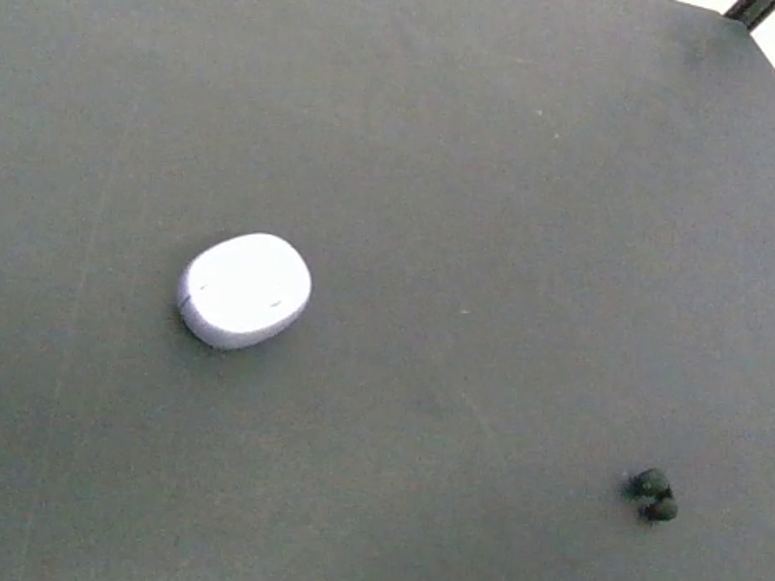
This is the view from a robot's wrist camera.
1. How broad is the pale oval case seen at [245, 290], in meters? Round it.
about 0.06 m
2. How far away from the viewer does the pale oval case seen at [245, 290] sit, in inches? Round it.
about 13 in
